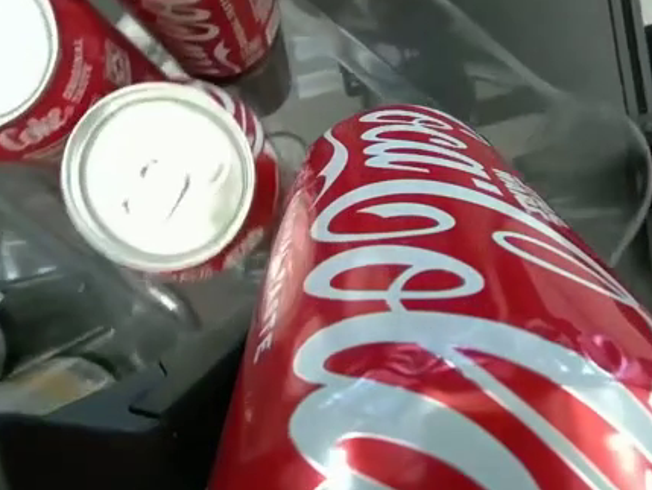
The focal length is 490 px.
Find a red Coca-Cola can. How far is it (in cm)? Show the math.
Position in the image: (170, 175)
Edges: (170, 82), (170, 279)
Apparent size = 279 - 82 = 197 px
Real size: about 5.7 cm
Depth = focal length * real size / apparent size = 490 * 5.7 / 197 = 14.2 cm
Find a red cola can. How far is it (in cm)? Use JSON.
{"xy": [467, 381], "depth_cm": 5.2}
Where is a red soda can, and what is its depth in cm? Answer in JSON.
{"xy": [11, 57], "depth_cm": 13.0}
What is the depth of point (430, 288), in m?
0.061
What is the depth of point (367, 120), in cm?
11.8
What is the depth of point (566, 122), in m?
0.298
